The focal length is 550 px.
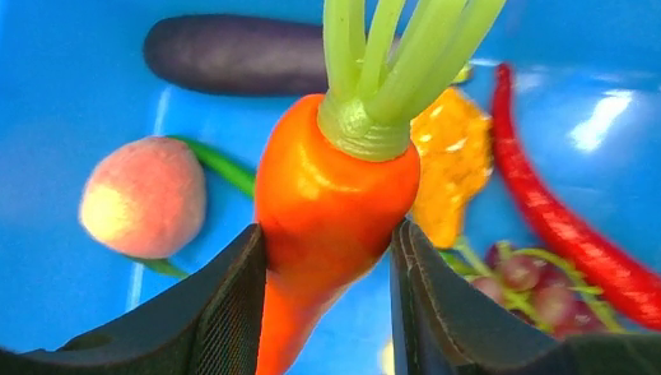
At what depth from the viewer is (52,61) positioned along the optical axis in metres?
0.31

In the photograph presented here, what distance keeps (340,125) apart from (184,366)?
0.203 feet

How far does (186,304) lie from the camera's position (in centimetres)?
9.2

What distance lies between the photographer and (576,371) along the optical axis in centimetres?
3.8

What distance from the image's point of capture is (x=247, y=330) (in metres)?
0.12

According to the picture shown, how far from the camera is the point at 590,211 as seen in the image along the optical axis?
28.9cm

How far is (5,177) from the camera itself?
30.2 cm

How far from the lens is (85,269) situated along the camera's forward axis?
357 millimetres

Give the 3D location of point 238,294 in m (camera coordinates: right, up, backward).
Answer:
(-0.018, -0.021, -0.111)

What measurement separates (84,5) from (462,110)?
22.2 cm

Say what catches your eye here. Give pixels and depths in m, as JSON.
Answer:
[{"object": "red chili", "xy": [576, 231], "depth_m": 0.271}, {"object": "carrot", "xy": [336, 189], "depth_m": 0.123}, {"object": "blue bin", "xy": [15, 8], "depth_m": 0.287}]

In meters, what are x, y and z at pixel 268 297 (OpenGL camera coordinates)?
(-0.018, -0.032, -0.162)

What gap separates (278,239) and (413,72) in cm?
5.5

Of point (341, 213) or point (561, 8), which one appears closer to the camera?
point (341, 213)

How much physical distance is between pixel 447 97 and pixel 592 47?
78 millimetres

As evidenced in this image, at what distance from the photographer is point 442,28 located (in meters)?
0.10

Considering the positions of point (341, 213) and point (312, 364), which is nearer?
point (341, 213)

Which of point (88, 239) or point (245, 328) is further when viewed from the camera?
point (88, 239)
